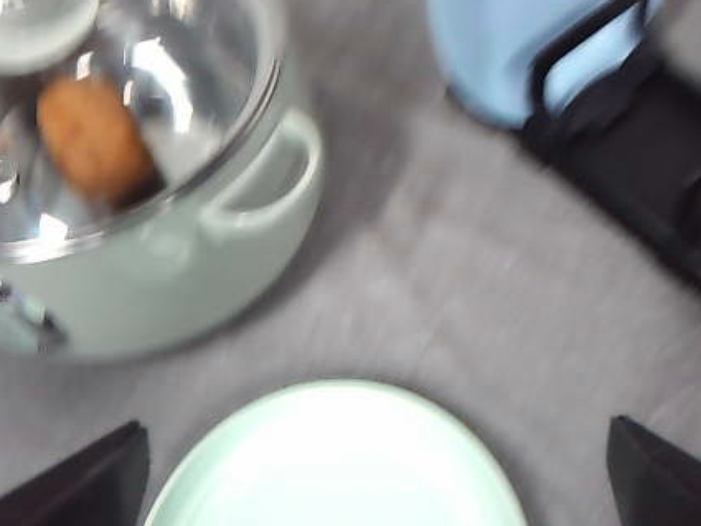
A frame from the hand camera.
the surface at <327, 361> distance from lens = 45 cm
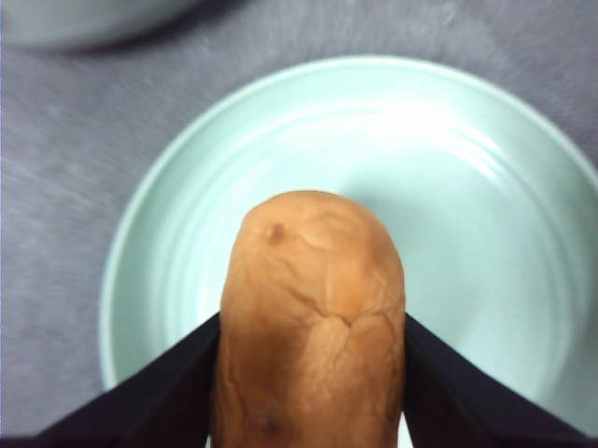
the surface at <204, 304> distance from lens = 18 cm
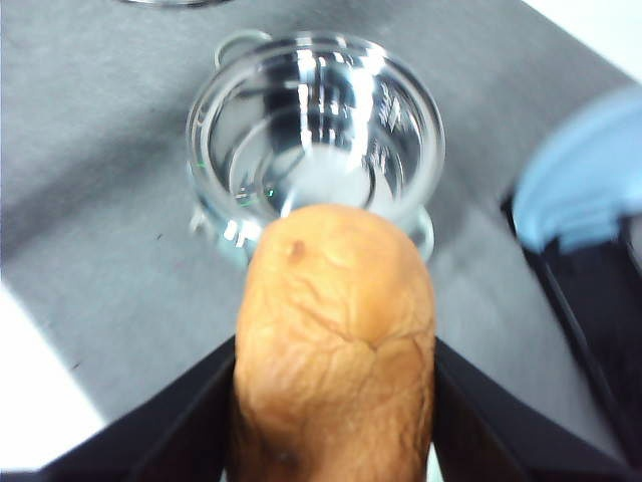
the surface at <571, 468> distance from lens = 7 cm
